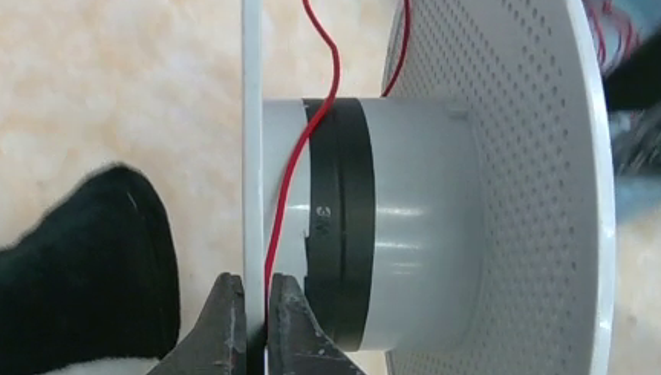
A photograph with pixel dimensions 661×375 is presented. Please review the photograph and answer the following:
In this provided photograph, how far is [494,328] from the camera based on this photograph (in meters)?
0.17

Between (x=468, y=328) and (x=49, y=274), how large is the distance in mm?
195

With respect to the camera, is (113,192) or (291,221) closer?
(291,221)

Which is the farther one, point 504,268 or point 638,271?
point 638,271

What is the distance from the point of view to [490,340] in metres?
0.17

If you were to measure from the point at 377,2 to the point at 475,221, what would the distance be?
0.46 m

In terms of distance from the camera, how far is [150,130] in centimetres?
48.8

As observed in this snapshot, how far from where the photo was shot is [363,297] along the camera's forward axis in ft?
0.58

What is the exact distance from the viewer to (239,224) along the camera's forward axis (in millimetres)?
471

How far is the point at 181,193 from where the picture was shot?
1.547 feet

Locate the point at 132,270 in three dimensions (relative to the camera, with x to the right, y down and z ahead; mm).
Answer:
(-99, 41, 321)

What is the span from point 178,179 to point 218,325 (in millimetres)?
380

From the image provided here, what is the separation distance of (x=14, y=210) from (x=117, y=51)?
0.507ft

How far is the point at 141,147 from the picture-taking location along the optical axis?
1.576 ft

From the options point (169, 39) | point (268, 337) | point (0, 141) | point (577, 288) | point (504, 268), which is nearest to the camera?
point (268, 337)

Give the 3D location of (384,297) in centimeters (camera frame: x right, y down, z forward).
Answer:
(1.4, 2.9, 17.8)

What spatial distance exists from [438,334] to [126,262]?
0.621 feet

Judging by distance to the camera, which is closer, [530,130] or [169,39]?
[530,130]

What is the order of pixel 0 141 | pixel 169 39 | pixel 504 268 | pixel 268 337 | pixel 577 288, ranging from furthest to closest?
pixel 169 39 → pixel 0 141 → pixel 504 268 → pixel 577 288 → pixel 268 337

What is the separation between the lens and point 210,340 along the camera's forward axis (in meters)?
0.10

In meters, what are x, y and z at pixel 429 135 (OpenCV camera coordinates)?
(0.026, -0.014, 0.184)

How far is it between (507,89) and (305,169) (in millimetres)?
54

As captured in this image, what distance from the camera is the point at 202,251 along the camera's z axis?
1.495ft
